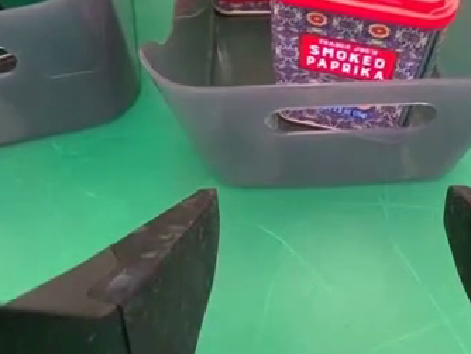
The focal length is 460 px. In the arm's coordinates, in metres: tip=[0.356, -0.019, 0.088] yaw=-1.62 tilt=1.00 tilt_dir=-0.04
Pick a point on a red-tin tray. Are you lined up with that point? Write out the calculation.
Red-tin tray: pixel (350, 143)
Spot straight below the gripper: (316, 325)
Offset right in the picture ≈ 0.014 m
Offset up in the picture ≈ 0.058 m
Picture right, in the arm's axes = (cos(yaw), sin(yaw)) = (cos(-1.62), sin(-1.62)) = (-0.049, -0.999)
Picture up, in the arm's axes = (-sin(yaw), cos(yaw)) = (0.999, -0.049)
Move = offset right · picture right + offset up · picture up = 0.014 · (-0.049, -0.999) + 0.058 · (0.999, -0.049) = (0.057, -0.017) m
Goal = tip + move = (0.356, -0.019) + (0.057, -0.017) = (0.413, -0.036) m
Length of the move = √(0.057² + (-0.017)²) = 0.059 m
Lined up (within 0.02 m)? 0.059 ≥ 0.02, so no
